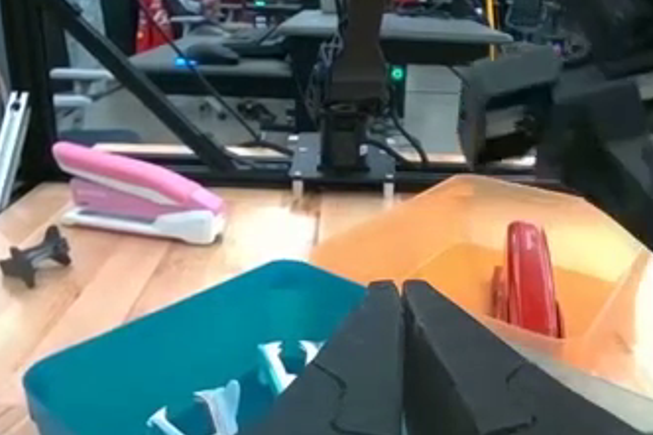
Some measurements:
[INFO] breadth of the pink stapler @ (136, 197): 7.1 centimeters
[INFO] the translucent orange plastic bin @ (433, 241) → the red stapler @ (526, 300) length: 16.3 centimeters
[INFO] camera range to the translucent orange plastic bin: 58.7 centimeters
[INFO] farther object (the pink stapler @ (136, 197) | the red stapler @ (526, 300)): The pink stapler
